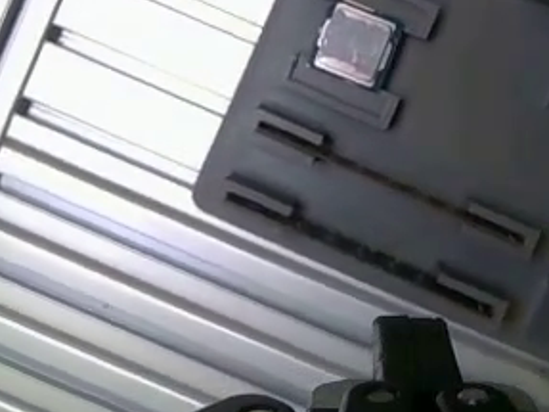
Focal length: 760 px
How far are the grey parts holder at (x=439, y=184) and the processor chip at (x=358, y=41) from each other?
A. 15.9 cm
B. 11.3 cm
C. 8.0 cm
C

